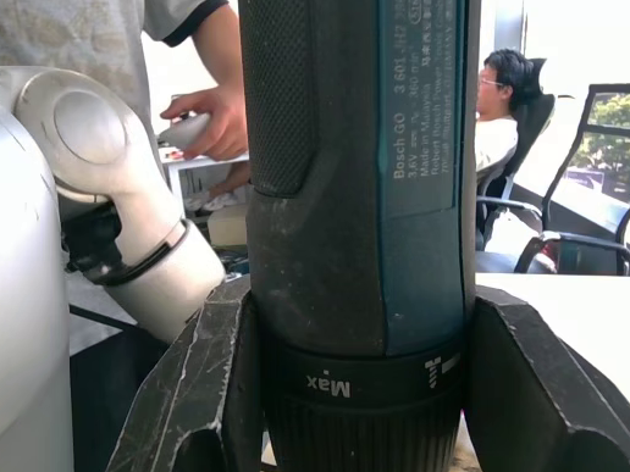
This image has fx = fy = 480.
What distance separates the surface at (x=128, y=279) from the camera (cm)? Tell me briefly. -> The distance between the lens and the surface at (x=128, y=279) is 26.8 cm.
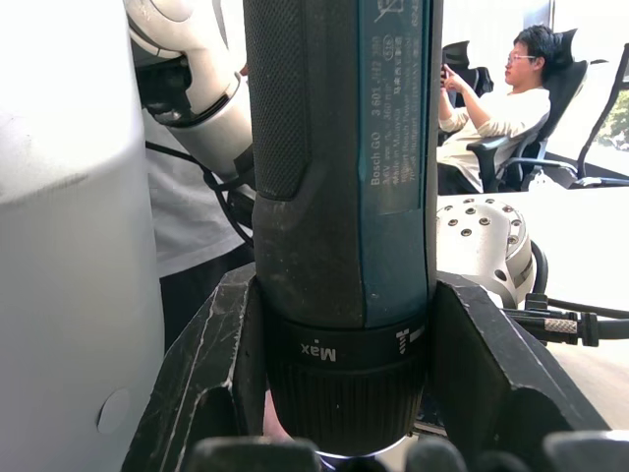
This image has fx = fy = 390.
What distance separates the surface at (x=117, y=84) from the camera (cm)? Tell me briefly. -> The distance between the lens and the surface at (x=117, y=84) is 14.7 cm.
